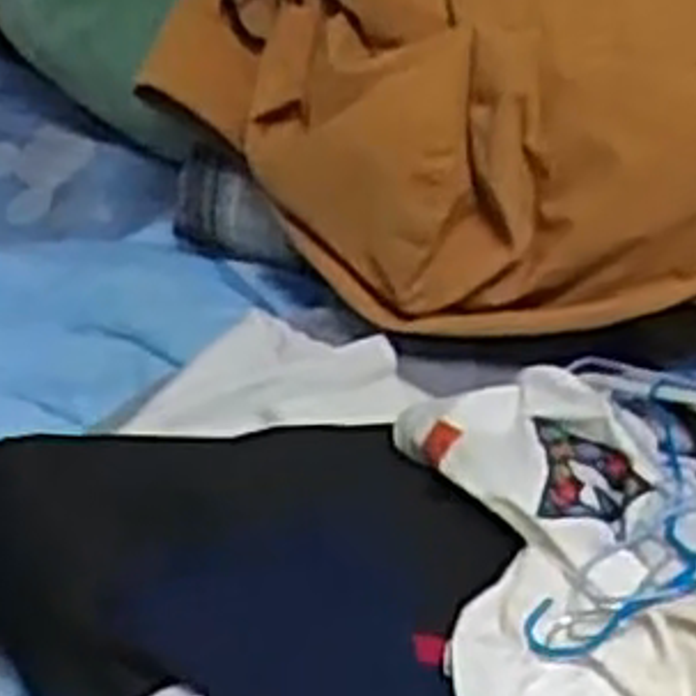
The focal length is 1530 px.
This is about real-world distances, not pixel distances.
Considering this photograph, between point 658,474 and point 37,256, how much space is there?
0.64 m

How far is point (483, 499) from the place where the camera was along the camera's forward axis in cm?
88.3

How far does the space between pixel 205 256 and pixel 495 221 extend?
0.32 metres

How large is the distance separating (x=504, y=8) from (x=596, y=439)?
1.088 ft

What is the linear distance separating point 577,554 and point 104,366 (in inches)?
18.64

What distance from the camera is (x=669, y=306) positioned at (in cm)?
105.1

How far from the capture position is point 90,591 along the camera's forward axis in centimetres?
86.8

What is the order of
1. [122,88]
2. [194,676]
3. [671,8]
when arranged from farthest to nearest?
[122,88] > [671,8] > [194,676]

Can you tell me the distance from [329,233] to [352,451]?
177 millimetres

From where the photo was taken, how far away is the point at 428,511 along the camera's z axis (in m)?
0.92

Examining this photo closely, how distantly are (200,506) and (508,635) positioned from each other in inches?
8.48

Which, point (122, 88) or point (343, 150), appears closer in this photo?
point (343, 150)

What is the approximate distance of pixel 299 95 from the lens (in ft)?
3.71

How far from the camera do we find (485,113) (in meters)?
1.04

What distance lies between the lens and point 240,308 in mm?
1178

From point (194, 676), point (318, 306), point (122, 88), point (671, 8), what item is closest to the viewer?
point (194, 676)

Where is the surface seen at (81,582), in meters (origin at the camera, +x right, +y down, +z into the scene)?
(-0.153, 0.135, 0.875)

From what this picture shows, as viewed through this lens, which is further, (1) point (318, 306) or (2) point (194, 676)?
(1) point (318, 306)

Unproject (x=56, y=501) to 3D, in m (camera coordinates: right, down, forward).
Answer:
(-0.176, 0.093, 0.924)

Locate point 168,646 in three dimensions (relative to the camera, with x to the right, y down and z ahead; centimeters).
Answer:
(-9.8, 16.3, 82.6)

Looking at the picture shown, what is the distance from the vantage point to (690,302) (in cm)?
105.2

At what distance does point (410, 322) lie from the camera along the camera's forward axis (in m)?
1.09
